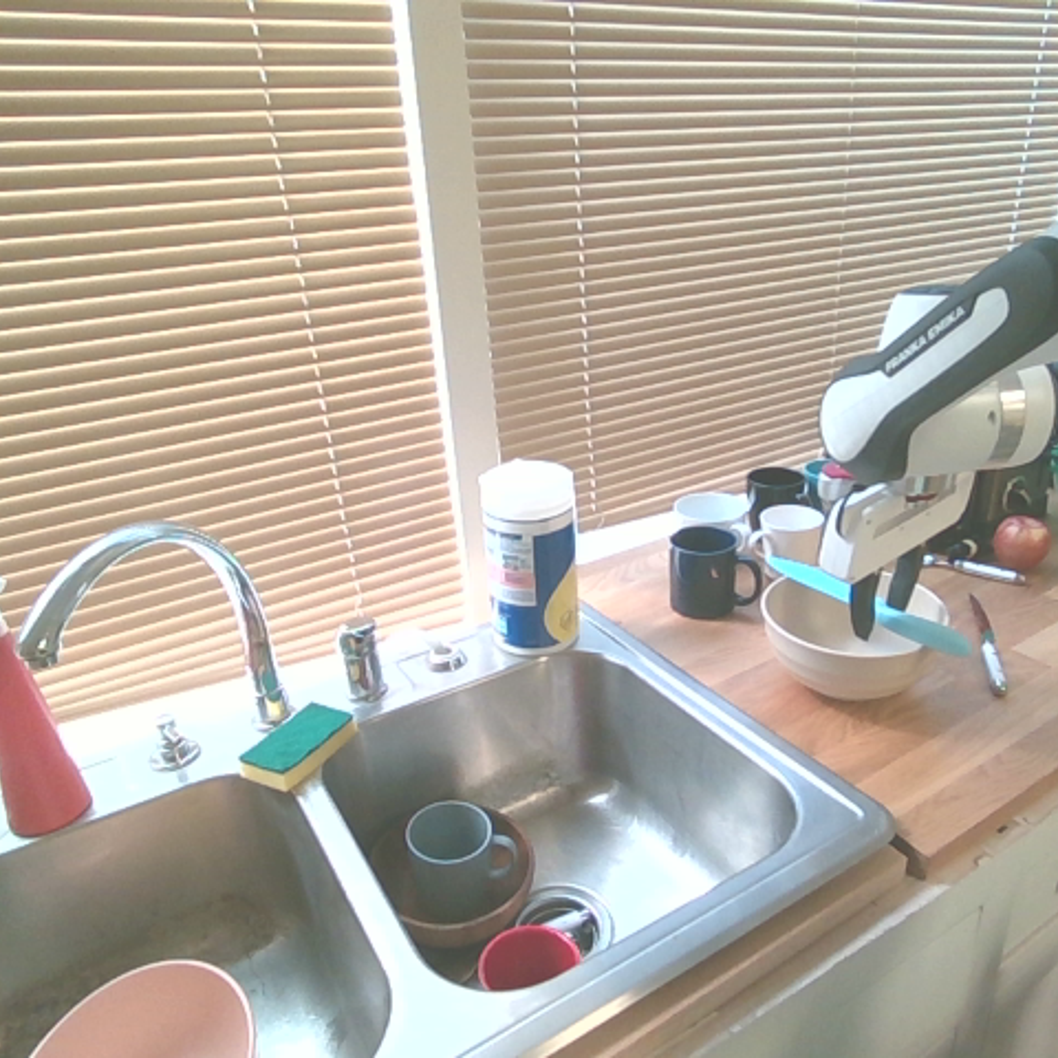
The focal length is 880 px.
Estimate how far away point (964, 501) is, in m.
0.89
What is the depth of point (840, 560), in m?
0.79
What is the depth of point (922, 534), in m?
0.86
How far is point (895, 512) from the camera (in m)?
0.81
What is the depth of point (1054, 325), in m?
0.50
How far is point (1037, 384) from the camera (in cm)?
66.1
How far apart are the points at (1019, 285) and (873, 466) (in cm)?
17.9
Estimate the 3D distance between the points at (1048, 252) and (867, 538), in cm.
33.4
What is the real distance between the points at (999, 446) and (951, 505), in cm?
21.8
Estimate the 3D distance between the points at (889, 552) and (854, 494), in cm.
9.0
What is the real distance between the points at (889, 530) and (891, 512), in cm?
1.9
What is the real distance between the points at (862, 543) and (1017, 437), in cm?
16.6
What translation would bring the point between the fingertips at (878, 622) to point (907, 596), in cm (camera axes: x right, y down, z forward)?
3.0, -2.7, 0.0
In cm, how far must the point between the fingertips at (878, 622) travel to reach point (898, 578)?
5.0
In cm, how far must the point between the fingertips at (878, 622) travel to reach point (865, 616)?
5.8
